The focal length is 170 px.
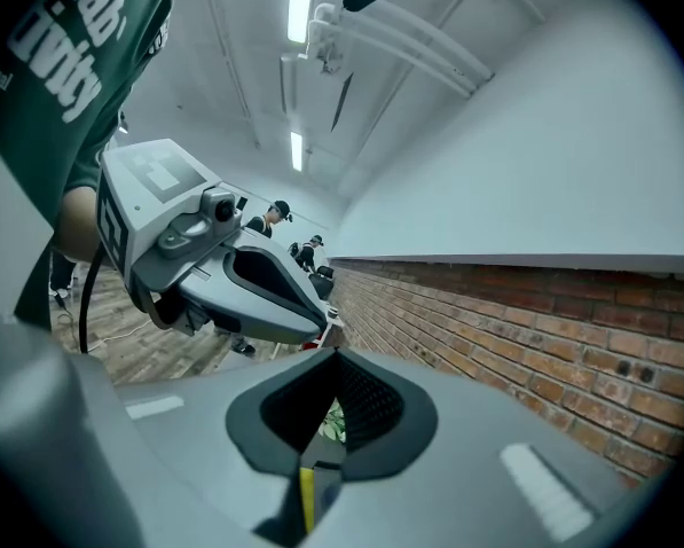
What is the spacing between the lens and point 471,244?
618 mm

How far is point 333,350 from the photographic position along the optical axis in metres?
0.11

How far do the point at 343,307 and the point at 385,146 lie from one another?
2434 mm

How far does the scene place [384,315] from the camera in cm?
126.7

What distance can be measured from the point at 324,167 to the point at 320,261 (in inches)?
84.07

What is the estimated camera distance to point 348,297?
212.1 centimetres

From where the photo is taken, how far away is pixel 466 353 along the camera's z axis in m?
0.59

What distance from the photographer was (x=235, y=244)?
125 millimetres

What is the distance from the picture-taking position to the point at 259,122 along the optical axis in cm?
251.5

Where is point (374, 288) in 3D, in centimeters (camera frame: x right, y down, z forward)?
(30.1, 13.6, 161.6)

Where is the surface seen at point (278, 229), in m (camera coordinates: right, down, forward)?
(-1.577, -1.096, 4.108)

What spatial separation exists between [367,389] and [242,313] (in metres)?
0.09

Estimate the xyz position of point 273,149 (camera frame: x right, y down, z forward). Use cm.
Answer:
(-162.6, -293.0, 337.8)

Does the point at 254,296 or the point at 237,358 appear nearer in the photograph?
the point at 254,296

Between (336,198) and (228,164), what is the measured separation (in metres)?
3.00

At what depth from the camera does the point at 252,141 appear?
340.5cm

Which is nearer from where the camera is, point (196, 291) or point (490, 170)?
point (196, 291)

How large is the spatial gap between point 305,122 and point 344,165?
1.13 meters

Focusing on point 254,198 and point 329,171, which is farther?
point 254,198

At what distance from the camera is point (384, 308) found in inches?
51.30

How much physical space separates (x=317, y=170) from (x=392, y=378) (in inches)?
169.76

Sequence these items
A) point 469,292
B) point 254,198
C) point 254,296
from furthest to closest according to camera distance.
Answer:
point 254,198 > point 469,292 > point 254,296

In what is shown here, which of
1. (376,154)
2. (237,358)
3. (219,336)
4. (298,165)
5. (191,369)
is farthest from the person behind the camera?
(298,165)
